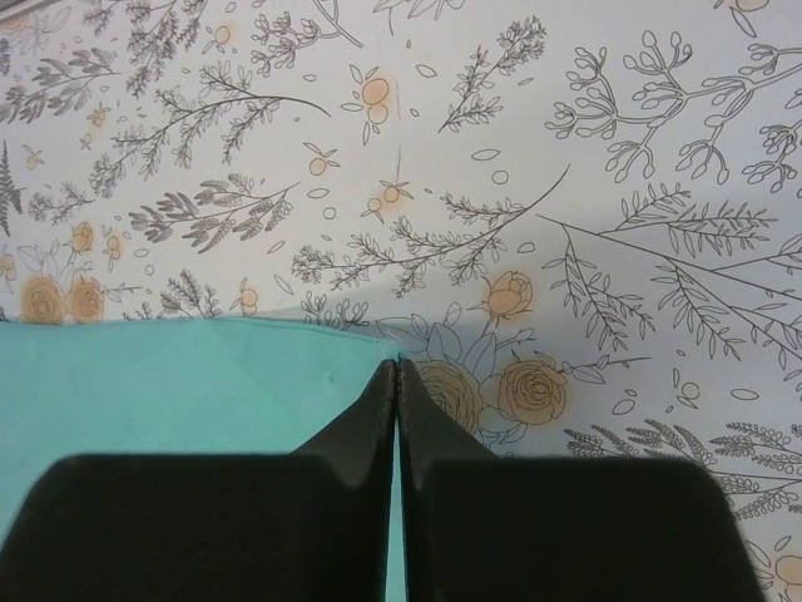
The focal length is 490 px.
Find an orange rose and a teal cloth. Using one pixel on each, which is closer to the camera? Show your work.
Orange rose: at (40, 304), depth ≈ 30.5 cm
Teal cloth: at (221, 385), depth ≈ 25.9 cm
Comparison: 25.9 < 30.5
Closer: teal cloth
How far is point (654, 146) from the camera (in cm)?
17.7
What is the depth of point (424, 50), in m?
0.207
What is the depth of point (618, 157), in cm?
18.1
